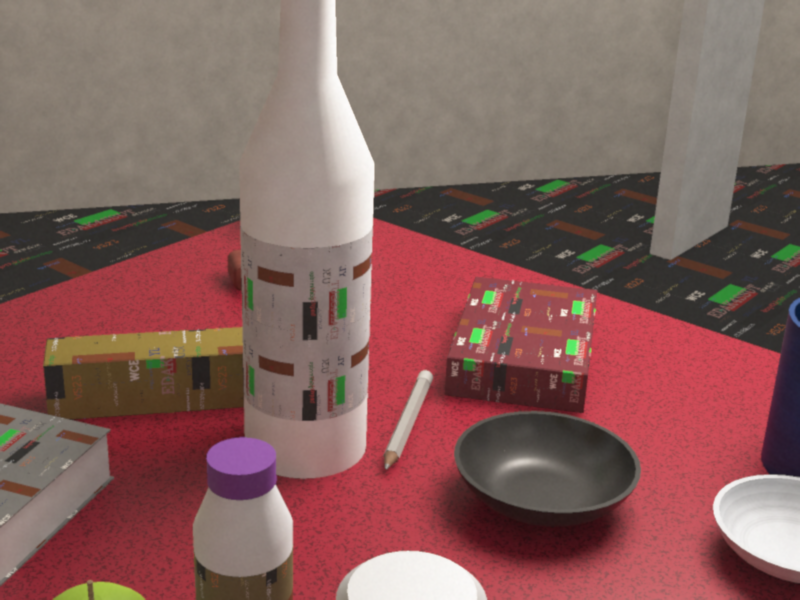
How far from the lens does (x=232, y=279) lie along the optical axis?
3.121ft

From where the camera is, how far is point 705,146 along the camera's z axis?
2.925 meters

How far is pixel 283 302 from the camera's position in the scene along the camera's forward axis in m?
0.663

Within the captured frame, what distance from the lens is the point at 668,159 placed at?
288.3 cm

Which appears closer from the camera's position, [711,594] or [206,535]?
[206,535]

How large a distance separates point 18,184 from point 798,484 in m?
2.714

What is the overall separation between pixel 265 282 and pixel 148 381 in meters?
0.145

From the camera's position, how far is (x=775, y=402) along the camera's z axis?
2.376 feet

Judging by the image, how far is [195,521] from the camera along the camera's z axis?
0.524 metres

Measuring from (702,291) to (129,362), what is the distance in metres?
2.236

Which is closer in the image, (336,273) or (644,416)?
(336,273)

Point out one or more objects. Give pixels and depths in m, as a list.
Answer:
- pencil (407, 418): 0.761 m
- bottle (243, 527): 0.508 m

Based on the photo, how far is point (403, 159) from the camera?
11.009 ft

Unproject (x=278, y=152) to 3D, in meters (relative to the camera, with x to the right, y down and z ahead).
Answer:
(-0.065, -0.079, 0.635)

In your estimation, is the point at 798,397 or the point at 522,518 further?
the point at 798,397

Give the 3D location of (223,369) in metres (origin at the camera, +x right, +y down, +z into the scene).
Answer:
(-0.115, 0.045, 0.769)

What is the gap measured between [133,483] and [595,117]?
2.943m

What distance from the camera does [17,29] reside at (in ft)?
9.565
